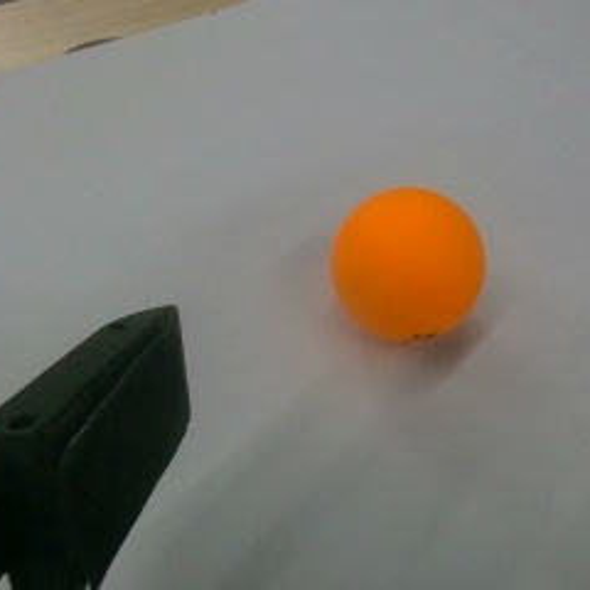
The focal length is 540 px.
1. The orange ball at column 406, row 247: how wide?
Options: 18 millimeters | 9 millimeters | 38 millimeters
38 millimeters
